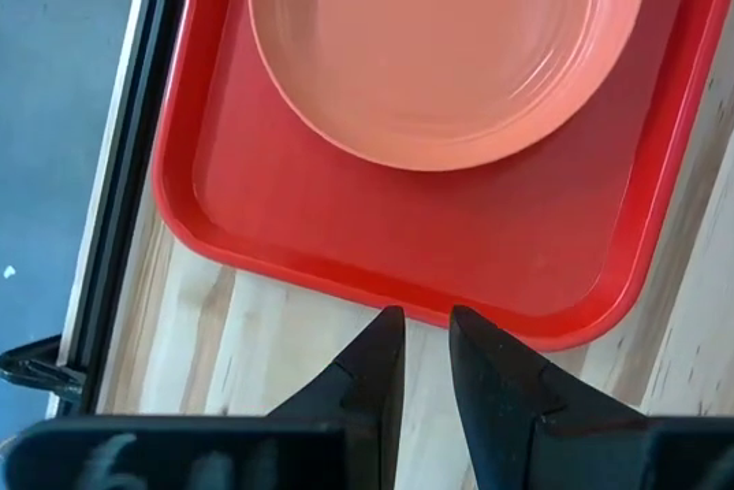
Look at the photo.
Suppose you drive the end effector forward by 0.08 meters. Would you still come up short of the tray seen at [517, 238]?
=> yes
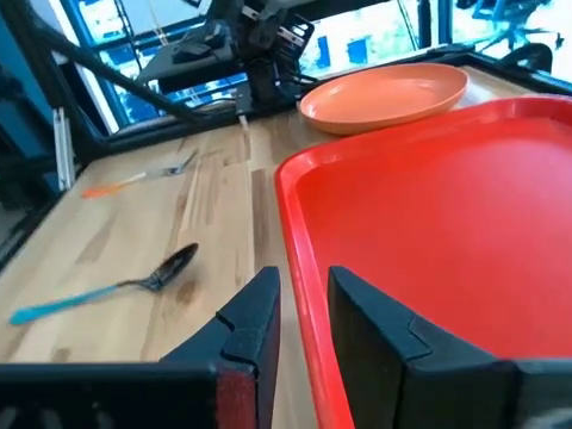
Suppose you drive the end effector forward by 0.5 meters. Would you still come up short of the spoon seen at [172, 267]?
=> no
